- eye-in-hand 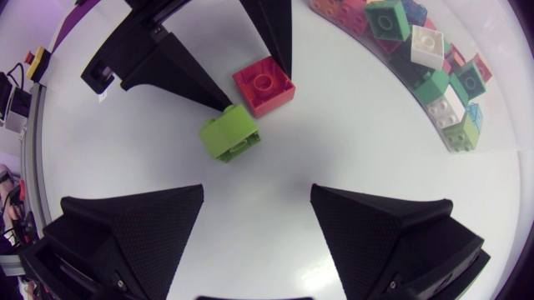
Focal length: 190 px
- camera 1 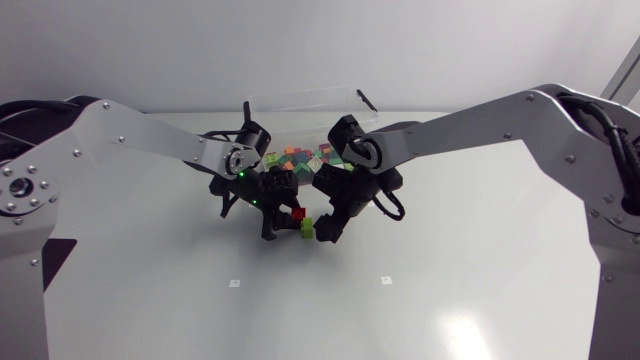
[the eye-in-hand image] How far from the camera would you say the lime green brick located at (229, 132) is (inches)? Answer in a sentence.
That's 4.2 inches.
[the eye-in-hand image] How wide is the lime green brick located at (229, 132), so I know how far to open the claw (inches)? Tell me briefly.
roughly 1.2 inches
